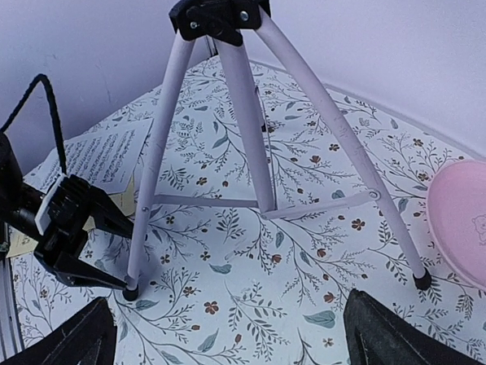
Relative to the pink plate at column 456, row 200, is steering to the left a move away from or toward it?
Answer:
away from
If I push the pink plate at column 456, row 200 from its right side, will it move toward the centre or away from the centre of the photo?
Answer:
toward the centre
